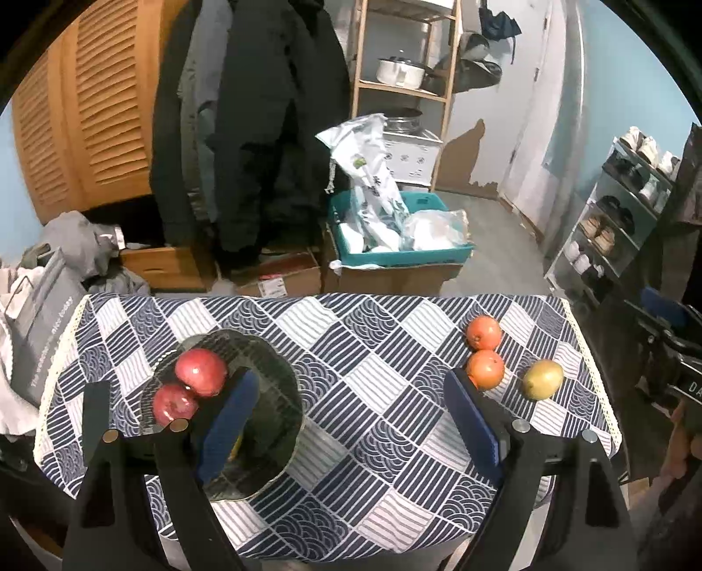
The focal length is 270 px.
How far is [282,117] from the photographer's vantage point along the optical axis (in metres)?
0.47

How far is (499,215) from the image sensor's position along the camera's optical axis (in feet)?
5.25

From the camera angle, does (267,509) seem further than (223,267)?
No

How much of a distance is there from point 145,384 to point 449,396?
44.2 cm

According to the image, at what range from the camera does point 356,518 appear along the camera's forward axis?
23.4 centimetres

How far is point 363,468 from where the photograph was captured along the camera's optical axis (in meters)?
0.28

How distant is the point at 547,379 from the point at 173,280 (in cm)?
109.7

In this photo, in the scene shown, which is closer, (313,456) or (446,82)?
(313,456)

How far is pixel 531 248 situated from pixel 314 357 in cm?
159.4

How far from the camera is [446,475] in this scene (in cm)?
28.8

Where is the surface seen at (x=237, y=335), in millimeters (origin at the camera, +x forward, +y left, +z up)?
(368, 163, -58)

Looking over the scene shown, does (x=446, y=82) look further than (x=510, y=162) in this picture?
No

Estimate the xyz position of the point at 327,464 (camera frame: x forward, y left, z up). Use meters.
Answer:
(0.280, 0.027, -0.204)

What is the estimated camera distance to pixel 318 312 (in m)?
0.43

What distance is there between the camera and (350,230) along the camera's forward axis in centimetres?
68.8

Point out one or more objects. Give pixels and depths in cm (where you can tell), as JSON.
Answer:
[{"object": "dark glass bowl", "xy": [272, 378]}, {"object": "counter", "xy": [351, 352], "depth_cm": 39.9}]

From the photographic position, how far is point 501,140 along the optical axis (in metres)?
1.41

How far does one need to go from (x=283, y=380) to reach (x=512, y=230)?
1708 mm
